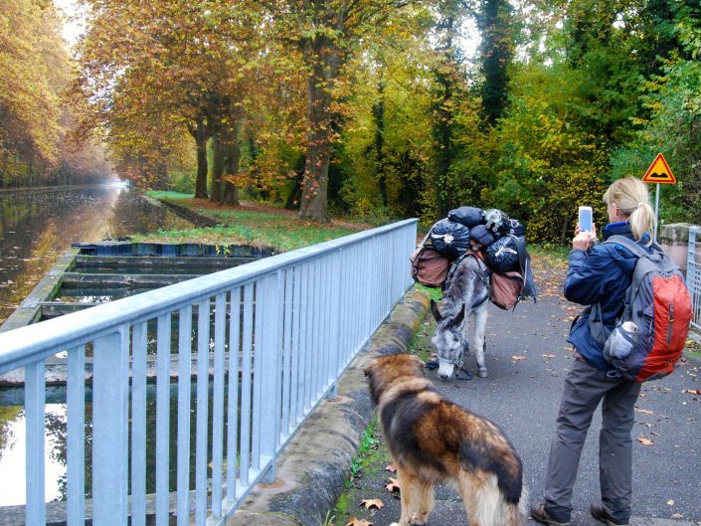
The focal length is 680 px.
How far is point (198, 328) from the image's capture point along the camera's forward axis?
8.79 ft

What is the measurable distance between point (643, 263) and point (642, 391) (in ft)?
12.4

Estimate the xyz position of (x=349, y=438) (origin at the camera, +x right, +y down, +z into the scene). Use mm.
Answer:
(-7, 1180, 4557)

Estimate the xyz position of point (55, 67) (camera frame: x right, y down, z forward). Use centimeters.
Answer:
(-2171, -1440, 4947)

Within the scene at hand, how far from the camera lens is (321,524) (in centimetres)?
350

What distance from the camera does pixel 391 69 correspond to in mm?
21885

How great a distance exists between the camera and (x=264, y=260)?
136 inches

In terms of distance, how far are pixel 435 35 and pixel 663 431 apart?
2672 cm

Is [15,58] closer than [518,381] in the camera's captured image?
No

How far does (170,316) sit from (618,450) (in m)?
2.78

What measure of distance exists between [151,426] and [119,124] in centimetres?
2687

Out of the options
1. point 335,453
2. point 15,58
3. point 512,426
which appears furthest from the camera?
point 15,58

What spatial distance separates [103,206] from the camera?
51.6 meters

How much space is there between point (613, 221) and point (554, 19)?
899 inches

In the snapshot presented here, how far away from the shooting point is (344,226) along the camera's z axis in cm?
2608

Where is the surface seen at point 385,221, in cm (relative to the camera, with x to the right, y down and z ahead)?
(165, -199, 3218)

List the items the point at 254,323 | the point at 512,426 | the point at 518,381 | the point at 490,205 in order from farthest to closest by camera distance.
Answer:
the point at 490,205 → the point at 518,381 → the point at 512,426 → the point at 254,323

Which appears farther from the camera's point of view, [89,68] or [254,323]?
[89,68]

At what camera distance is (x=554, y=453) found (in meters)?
3.92

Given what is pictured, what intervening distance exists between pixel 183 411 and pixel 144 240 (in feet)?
53.3

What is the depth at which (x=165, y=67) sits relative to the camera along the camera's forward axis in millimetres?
21102

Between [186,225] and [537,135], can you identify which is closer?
[537,135]

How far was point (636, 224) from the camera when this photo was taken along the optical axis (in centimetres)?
363
